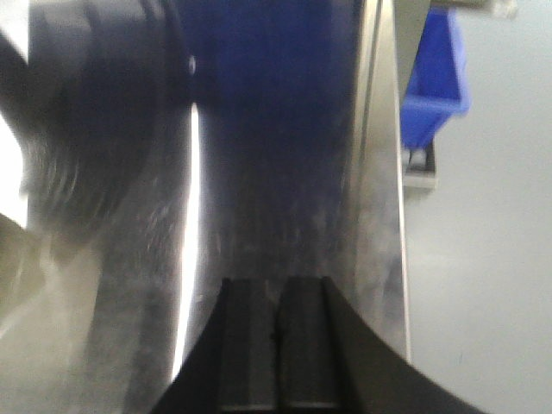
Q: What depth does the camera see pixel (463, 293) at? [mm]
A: 1065
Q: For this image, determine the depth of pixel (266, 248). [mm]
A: 271
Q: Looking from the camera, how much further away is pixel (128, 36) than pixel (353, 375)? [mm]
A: 319
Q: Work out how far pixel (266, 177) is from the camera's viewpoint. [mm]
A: 303
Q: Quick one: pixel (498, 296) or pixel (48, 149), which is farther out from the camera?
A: pixel (498, 296)
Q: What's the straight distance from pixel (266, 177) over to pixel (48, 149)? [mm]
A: 170
